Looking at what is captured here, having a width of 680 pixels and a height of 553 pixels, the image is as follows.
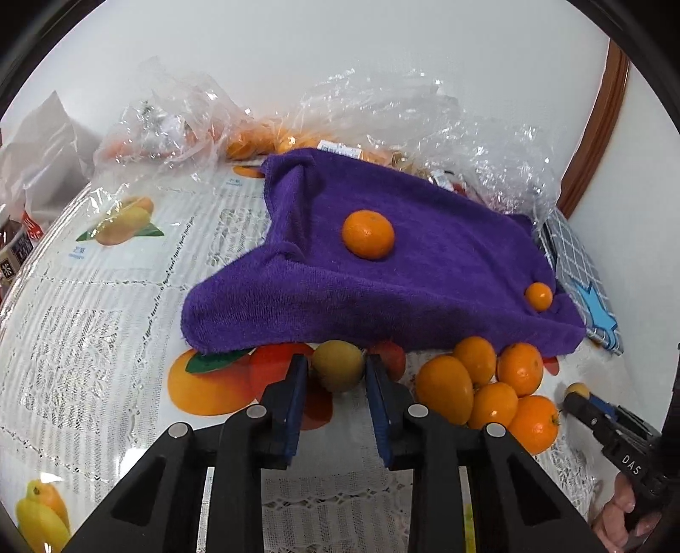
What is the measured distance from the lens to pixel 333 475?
99 millimetres

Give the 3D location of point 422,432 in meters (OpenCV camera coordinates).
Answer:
(0.026, 0.042, 0.068)

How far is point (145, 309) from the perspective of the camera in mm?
125

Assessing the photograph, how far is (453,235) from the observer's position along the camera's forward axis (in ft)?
0.918

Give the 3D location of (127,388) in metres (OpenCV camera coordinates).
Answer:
(-0.105, 0.046, 0.094)

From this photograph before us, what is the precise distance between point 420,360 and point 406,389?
0.072m

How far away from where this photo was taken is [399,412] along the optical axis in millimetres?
78

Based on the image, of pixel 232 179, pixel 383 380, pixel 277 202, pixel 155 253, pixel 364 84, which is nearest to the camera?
pixel 383 380

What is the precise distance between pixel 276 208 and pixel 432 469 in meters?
0.187

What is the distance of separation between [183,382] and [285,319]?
6.2cm

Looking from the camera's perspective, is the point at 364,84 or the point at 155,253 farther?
the point at 364,84

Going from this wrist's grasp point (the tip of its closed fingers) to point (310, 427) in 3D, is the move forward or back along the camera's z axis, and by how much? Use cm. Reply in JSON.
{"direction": "back", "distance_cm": 1.8}

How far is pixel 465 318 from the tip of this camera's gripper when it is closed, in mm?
85

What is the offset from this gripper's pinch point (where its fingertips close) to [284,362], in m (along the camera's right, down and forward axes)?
(-0.027, 0.000, 0.001)

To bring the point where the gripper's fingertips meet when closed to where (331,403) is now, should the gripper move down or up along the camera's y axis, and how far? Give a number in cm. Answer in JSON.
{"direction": "down", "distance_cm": 1.9}

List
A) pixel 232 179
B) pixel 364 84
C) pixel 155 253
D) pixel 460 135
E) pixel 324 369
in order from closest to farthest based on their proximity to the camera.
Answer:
pixel 324 369 → pixel 155 253 → pixel 232 179 → pixel 364 84 → pixel 460 135

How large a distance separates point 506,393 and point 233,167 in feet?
1.074

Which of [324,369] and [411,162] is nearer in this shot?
[324,369]

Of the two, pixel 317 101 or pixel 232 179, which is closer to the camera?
pixel 232 179

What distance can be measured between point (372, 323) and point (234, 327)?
74 millimetres

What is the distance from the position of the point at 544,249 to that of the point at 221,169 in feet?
1.570

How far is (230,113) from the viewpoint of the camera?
23.6 cm

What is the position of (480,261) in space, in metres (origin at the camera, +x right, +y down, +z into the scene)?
(0.161, -0.038, 0.260)

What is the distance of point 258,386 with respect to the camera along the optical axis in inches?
4.66

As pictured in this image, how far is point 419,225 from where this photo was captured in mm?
270

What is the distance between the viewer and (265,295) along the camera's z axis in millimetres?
122

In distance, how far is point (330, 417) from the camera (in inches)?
4.67
